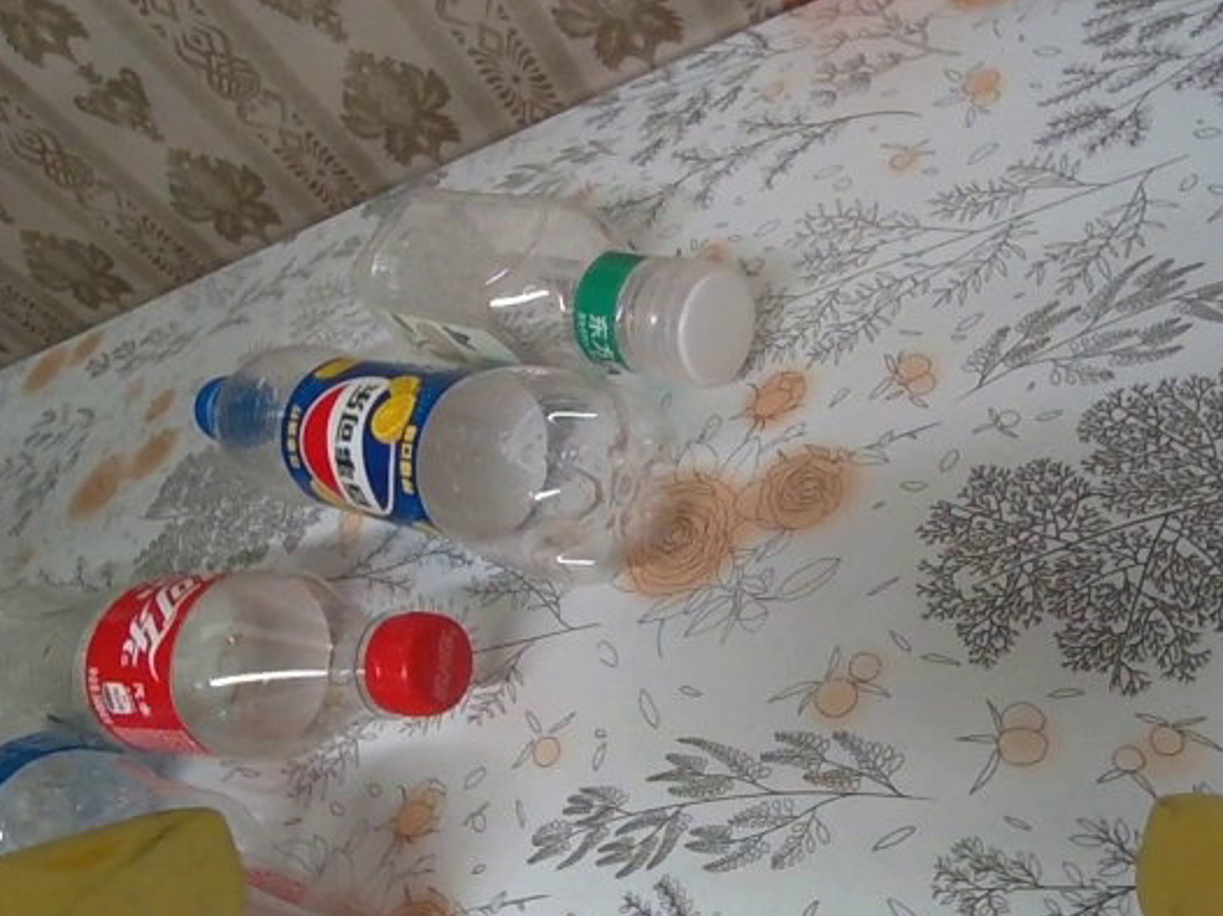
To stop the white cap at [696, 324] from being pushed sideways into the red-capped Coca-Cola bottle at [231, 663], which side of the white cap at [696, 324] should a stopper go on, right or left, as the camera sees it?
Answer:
Left.
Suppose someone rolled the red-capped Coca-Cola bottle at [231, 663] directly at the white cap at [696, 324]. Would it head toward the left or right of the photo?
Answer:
Right.
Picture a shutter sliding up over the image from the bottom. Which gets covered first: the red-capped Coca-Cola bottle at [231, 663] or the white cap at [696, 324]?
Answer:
The red-capped Coca-Cola bottle.
